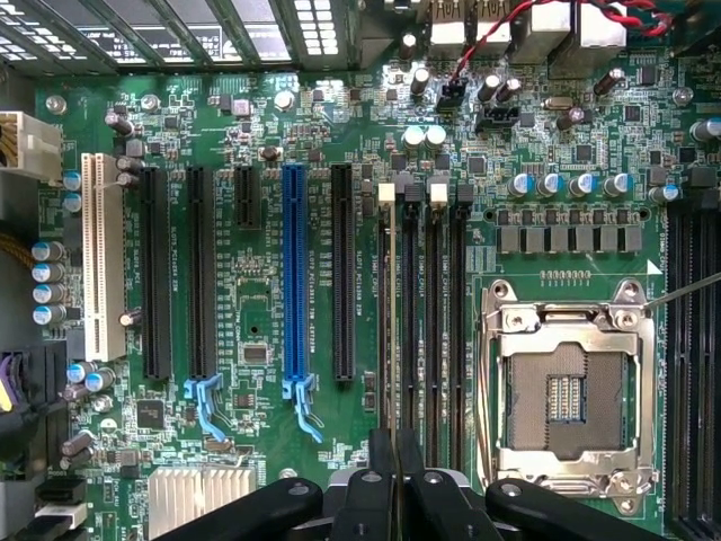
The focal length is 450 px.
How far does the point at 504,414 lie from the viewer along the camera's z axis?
0.628 ft

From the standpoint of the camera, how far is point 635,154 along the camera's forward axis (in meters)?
0.190

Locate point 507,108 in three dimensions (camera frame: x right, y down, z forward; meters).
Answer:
(0.061, -0.069, 0.181)

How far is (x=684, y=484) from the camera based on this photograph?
19.1cm

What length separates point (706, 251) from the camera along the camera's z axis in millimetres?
188

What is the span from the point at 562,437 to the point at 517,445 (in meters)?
0.020

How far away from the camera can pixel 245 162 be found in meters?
0.194

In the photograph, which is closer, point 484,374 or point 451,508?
point 451,508

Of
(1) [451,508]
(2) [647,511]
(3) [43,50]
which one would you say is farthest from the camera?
(2) [647,511]

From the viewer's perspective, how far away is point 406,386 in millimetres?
192

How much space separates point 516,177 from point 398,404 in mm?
108

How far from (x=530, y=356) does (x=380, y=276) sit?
7.3cm

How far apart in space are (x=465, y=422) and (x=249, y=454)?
0.317 feet

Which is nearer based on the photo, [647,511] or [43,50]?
[43,50]

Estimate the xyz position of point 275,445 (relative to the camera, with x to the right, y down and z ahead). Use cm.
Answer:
(-3.7, 7.5, 19.6)

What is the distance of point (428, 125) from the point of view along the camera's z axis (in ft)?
0.629

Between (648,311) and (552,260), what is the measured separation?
0.046 meters

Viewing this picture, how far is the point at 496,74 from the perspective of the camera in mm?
190

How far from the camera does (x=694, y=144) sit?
189 millimetres

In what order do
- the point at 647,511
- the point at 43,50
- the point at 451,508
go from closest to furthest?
the point at 451,508 → the point at 43,50 → the point at 647,511

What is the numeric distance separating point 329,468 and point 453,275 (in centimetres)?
10.1

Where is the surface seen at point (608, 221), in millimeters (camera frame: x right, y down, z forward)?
(108, -23, 191)

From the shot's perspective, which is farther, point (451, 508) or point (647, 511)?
point (647, 511)
